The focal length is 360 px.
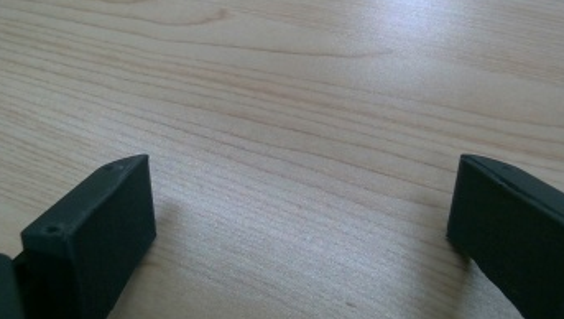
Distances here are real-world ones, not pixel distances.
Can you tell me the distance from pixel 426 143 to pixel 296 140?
0.04 metres

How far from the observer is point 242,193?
0.357 ft

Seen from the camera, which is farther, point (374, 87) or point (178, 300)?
point (374, 87)

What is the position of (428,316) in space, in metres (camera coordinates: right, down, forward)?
(0.038, 0.041, 0.095)

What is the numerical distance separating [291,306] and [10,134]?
0.350 ft

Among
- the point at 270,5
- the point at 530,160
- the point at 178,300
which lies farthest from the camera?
the point at 270,5

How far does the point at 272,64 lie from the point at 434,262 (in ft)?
0.28

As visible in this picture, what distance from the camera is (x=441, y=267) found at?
100 millimetres

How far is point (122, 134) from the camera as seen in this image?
0.12m

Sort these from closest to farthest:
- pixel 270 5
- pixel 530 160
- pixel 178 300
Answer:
pixel 178 300, pixel 530 160, pixel 270 5

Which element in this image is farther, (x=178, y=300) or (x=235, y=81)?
(x=235, y=81)

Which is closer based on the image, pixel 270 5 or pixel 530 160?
pixel 530 160

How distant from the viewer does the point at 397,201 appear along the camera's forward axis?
0.11m

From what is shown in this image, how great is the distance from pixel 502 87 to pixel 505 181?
0.07 m

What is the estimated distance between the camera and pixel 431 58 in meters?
0.13

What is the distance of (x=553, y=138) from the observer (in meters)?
0.12

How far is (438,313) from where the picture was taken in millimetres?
95

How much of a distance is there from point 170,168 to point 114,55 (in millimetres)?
54

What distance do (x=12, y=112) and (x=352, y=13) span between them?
0.429 feet

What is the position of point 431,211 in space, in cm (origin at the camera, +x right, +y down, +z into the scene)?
(4.4, 1.5, 10.7)

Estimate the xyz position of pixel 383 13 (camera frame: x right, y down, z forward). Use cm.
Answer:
(4.1, -5.9, 14.3)

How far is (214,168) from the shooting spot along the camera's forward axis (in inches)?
4.41

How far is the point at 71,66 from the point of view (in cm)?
12.9
